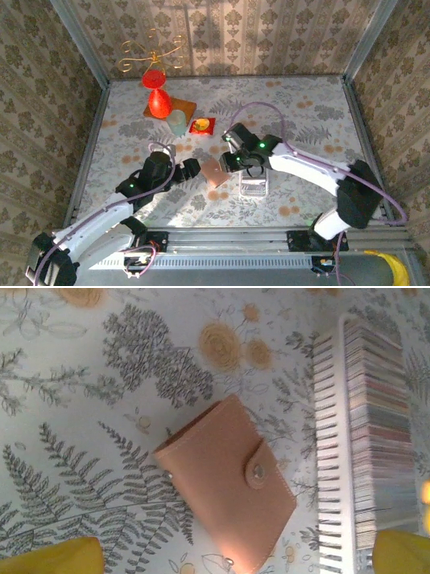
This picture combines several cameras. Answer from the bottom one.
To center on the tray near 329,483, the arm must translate right.
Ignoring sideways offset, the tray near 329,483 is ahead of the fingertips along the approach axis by 6.5 inches.
